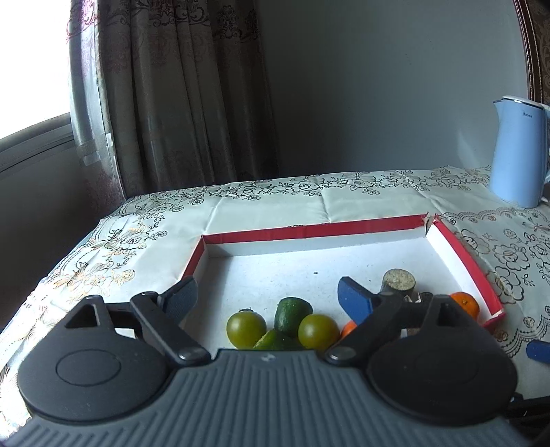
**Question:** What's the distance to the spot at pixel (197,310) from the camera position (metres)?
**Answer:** 0.250 m.

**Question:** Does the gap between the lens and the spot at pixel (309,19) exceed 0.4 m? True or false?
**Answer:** True.

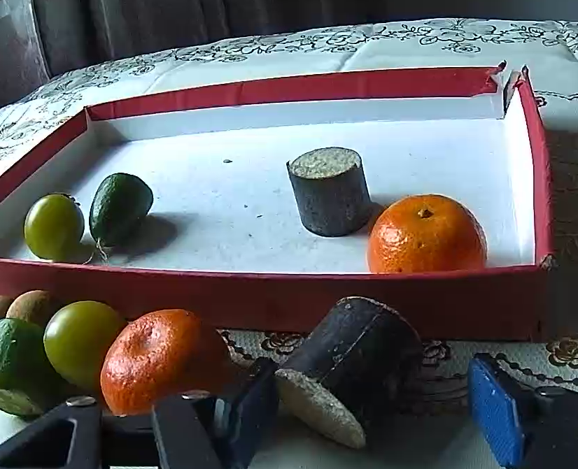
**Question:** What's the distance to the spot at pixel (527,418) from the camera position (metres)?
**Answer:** 0.084 m.

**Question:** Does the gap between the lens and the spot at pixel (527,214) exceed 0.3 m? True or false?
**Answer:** False.

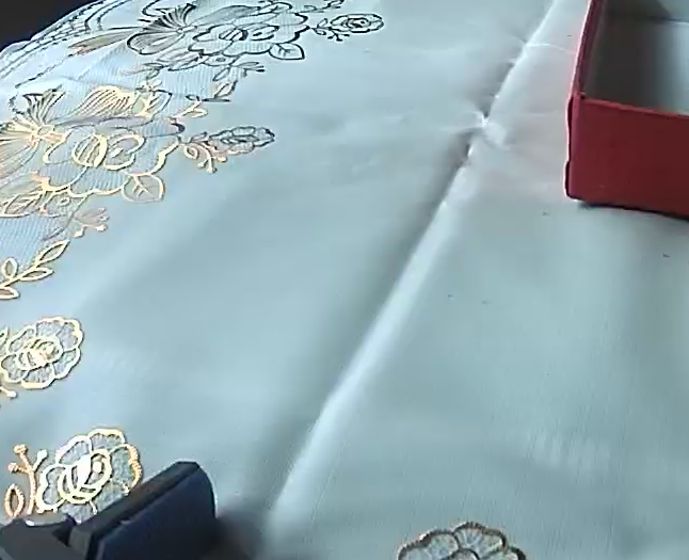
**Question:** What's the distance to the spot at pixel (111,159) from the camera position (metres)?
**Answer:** 0.284 m.

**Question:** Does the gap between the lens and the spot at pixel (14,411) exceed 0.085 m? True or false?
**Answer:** True.

